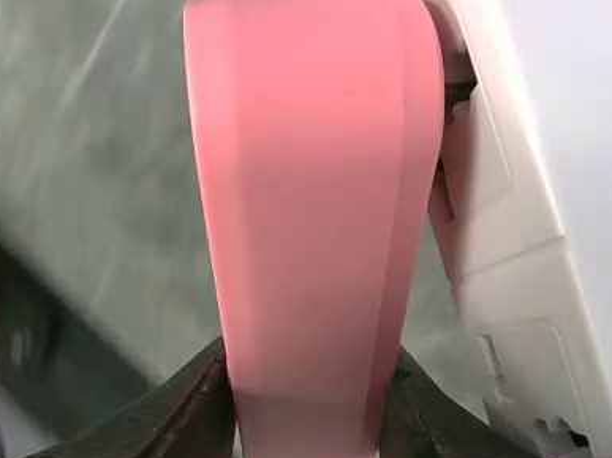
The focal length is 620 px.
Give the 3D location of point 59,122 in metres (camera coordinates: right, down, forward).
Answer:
(-0.132, -0.057, 0.342)

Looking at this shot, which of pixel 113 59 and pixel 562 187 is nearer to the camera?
pixel 562 187

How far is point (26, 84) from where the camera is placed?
0.349m

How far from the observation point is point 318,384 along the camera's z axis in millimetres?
112

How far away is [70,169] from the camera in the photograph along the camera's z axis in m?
0.349

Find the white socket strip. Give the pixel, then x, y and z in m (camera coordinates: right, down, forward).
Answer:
(603, 182), at (0.032, -0.005, 0.067)

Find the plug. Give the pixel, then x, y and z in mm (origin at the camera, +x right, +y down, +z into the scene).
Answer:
[304,213], at (0, -2, 83)

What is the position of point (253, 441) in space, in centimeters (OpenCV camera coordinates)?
(-1.1, 4.3, 12.4)

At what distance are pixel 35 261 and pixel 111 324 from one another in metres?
0.071

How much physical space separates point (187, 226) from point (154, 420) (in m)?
0.221

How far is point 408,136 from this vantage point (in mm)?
77

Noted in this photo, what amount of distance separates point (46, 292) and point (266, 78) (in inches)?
14.18

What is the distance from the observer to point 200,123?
77 mm

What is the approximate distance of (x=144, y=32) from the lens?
290mm

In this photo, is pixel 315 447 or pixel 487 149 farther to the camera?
pixel 315 447

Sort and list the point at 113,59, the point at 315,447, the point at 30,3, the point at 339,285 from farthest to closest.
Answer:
the point at 30,3 > the point at 113,59 > the point at 315,447 > the point at 339,285

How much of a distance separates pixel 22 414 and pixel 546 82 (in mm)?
475

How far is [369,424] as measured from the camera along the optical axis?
0.120 meters

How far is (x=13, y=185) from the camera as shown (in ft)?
1.259
